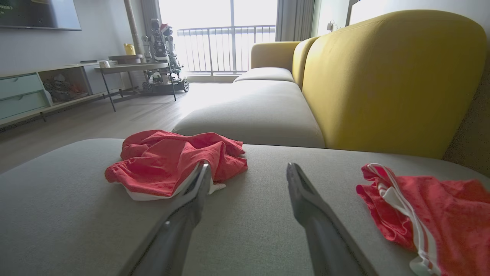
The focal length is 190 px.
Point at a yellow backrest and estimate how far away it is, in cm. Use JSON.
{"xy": [393, 69], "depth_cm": 44.4}
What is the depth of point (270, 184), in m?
0.314
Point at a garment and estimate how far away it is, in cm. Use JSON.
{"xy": [162, 154], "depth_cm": 36.1}
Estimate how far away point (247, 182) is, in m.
0.321
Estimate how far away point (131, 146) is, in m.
0.398
